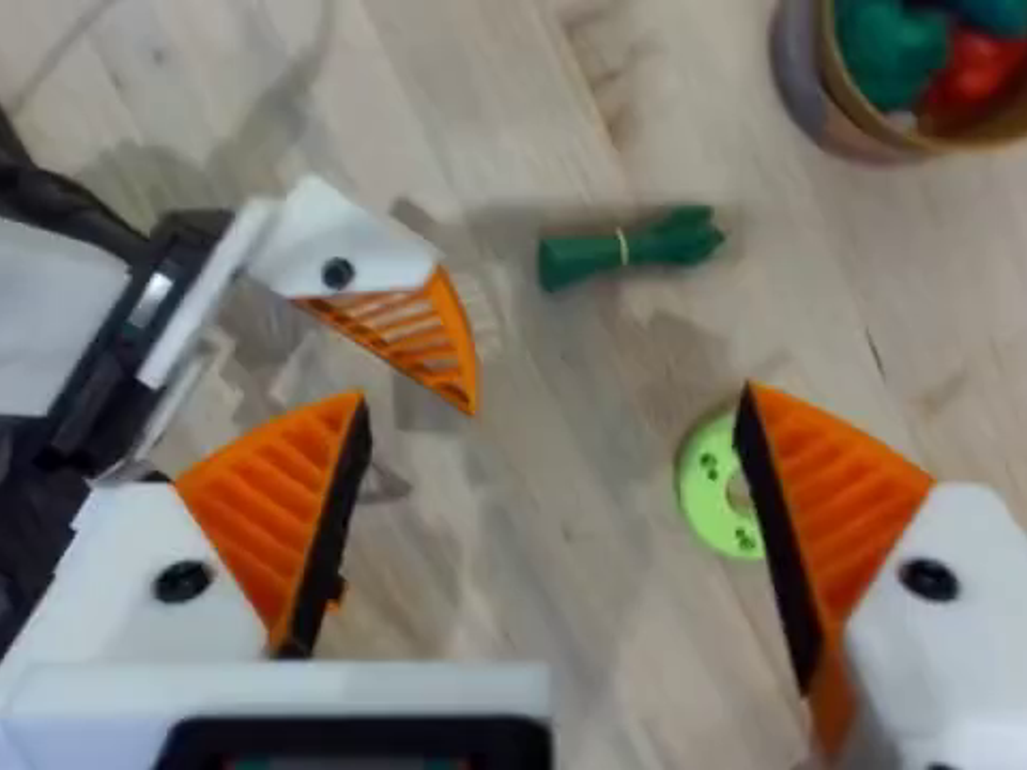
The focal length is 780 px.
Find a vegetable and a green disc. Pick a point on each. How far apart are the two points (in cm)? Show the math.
Vegetable: at (632, 249), depth ~ 42.2 cm
Green disc: at (711, 482), depth ~ 45.2 cm
Difference across the image ~ 13.9 cm
Depth difference = 45.2 - 42.2 = 3.0 cm
Straight-line distance = sqrt(difference across the image**2 + depth difference**2) = sqrt(13.9**2 + 3.0**2) = 14.2 cm
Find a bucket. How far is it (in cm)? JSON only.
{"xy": [944, 63], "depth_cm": 37.2}
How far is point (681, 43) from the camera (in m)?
0.425
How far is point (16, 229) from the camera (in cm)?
21.7
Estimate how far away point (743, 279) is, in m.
0.451
